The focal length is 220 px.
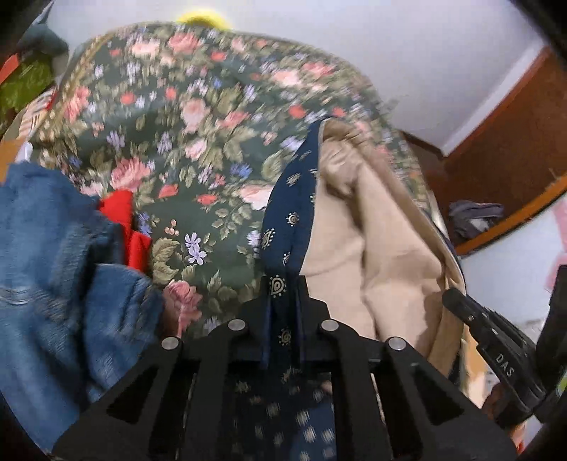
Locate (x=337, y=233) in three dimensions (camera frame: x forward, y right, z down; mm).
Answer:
(158, 39, 4)

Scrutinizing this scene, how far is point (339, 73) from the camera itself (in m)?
0.323

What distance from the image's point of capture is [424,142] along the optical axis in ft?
4.921

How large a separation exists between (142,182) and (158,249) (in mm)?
120

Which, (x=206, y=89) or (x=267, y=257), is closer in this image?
(x=267, y=257)

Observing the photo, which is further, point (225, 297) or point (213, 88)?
point (213, 88)

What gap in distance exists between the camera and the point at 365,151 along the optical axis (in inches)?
7.28

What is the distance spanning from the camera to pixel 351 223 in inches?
6.66

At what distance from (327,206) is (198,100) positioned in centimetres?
24.0

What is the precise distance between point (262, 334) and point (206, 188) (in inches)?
7.80

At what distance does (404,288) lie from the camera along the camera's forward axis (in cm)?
16.5

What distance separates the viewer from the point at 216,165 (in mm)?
243

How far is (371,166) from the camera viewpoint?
184mm

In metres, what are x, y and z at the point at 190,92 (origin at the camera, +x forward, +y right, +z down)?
(0.241, -0.132, -0.191)

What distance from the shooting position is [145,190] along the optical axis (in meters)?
0.235

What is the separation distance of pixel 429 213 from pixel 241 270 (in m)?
0.365

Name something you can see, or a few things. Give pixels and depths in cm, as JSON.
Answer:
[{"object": "garment", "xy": [354, 248], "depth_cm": 16.2}, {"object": "floral bed", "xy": [184, 142], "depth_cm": 25.6}]

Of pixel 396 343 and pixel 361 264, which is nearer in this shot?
pixel 396 343
